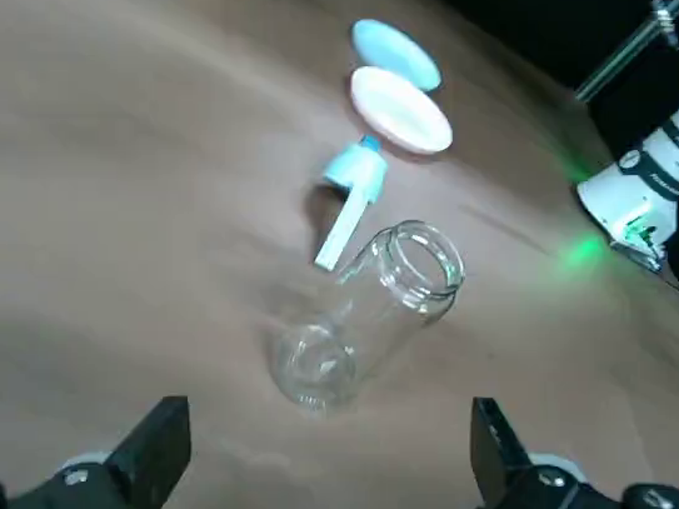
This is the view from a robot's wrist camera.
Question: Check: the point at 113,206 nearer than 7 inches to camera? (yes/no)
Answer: No

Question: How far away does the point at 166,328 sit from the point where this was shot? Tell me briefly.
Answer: Estimated at 14.7 inches.

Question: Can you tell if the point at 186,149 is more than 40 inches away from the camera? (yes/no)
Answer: No

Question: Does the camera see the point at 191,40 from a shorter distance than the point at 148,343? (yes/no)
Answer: No

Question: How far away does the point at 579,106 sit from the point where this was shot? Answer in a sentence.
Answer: It's about 53.7 inches away.

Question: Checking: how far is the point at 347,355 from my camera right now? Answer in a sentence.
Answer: It's roughly 14.3 inches from the lens.

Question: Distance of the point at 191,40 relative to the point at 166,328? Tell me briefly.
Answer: Best guess: 16.0 inches.

